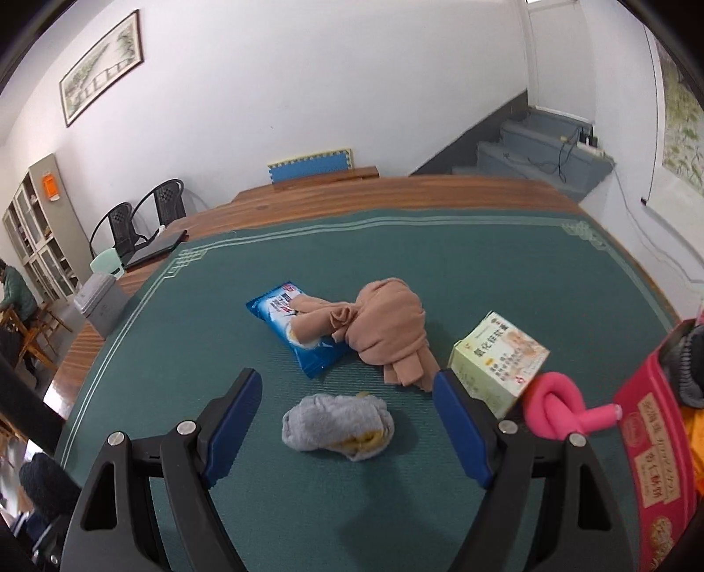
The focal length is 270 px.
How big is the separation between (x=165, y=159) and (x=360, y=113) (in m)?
1.512

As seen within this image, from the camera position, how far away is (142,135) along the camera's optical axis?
1359 millimetres

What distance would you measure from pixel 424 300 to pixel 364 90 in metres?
1.737

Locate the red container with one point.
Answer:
[656, 445]

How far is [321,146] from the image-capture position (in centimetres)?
162.2

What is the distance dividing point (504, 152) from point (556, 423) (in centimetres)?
183.8

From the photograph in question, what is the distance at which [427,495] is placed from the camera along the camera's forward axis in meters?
0.123

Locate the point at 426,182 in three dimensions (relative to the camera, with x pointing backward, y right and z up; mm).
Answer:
(-481, 158, 232)

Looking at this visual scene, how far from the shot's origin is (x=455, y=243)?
30.5 centimetres

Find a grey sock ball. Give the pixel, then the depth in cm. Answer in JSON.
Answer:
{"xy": [339, 425], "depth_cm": 13.3}

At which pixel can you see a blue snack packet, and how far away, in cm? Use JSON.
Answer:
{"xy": [287, 336], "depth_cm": 20.5}

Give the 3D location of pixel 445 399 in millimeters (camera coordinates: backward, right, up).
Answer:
(-97, 39, -39)

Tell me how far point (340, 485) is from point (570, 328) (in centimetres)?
23.4

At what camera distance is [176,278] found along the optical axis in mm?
356

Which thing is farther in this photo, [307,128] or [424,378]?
[307,128]

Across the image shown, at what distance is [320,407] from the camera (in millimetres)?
131

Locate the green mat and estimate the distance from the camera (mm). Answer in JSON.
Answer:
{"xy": [440, 273], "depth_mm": 269}

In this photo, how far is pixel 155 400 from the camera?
0.197 meters

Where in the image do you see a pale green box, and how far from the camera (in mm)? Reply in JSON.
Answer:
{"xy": [500, 359], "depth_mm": 135}

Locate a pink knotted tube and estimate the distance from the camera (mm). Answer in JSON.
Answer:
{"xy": [559, 409], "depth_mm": 119}

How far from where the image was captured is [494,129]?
1448mm

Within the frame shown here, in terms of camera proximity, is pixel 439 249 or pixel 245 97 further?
pixel 245 97

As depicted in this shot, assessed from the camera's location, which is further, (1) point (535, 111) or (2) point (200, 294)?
(1) point (535, 111)
